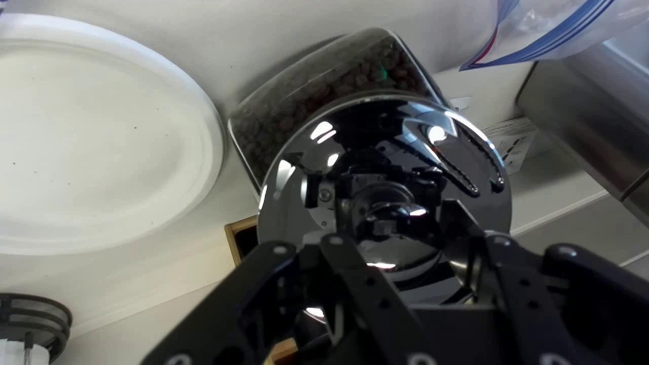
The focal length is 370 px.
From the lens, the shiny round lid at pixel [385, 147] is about 18 centimetres away.
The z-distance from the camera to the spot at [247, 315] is 9 centimetres.
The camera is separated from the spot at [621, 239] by 55 centimetres.
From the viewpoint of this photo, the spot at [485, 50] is 32 centimetres away.
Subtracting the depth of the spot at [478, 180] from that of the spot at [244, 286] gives -8 centimetres.
